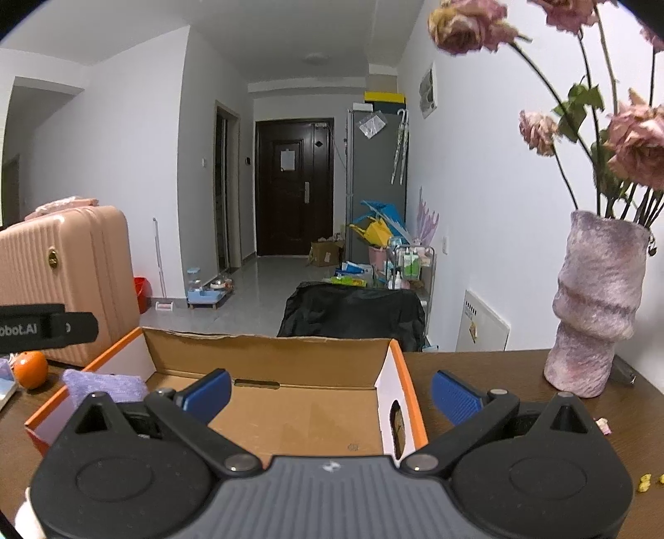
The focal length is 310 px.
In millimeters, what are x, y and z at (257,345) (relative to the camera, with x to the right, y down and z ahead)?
(-88, 54, 352)

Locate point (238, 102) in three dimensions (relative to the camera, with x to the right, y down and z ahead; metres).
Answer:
(-1.263, -2.636, 3.381)

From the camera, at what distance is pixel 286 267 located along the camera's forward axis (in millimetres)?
4064

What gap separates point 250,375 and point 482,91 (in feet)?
4.407

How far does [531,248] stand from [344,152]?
3995 millimetres

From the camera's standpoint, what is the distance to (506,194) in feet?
3.037

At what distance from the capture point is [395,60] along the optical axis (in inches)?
102.04

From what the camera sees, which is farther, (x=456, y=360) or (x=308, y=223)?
(x=308, y=223)

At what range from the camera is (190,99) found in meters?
2.202

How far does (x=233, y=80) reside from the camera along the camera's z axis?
3050 mm

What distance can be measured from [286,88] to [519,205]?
13.485ft

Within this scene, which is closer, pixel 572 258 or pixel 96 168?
pixel 572 258

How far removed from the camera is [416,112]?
2135 millimetres

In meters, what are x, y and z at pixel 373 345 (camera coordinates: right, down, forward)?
(0.045, 0.052, 0.345)

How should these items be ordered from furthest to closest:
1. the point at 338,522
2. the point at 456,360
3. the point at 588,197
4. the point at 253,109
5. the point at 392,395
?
1. the point at 253,109
2. the point at 588,197
3. the point at 456,360
4. the point at 392,395
5. the point at 338,522

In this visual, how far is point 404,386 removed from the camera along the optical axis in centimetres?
26.4

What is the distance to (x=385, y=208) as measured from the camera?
7.787 feet

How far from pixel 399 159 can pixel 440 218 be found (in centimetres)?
118.0

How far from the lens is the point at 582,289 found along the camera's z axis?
0.940 ft

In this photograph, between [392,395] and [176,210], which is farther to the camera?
[176,210]

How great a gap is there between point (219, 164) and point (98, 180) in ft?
4.822

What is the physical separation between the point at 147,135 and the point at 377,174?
216.1cm

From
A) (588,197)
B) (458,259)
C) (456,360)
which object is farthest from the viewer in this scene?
(458,259)
